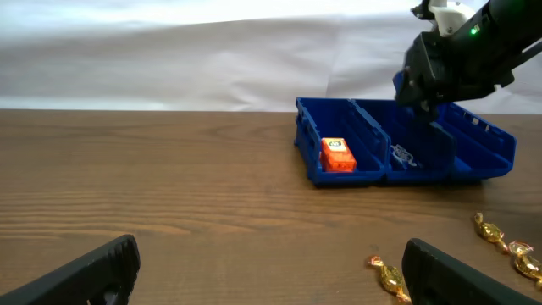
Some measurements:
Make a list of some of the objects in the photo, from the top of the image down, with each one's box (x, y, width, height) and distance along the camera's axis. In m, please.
- blue plastic bin: [295, 97, 221, 89], 0.478 m
- orange box: [320, 138, 37, 34], 0.395 m
- gold wrapped candy: [474, 213, 35, 40], 0.328 m
- gold wrapped candy: [509, 241, 33, 49], 0.294 m
- gold wrapped candy: [368, 256, 44, 47], 0.269 m

